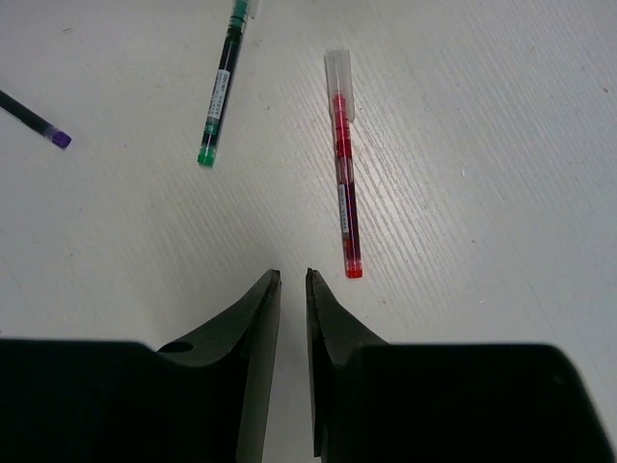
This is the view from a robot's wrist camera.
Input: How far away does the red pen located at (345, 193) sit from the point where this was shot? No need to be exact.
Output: 0.23 meters
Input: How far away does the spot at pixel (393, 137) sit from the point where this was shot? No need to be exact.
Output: 0.24 meters
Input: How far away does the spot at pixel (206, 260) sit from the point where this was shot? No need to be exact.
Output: 0.24 meters
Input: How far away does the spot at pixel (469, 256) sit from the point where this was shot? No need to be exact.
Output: 0.24 meters
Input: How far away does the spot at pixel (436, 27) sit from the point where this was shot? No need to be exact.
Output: 0.24 meters
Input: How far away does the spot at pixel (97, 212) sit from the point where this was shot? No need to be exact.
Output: 0.24 meters
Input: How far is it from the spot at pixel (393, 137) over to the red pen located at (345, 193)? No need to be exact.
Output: 0.05 meters
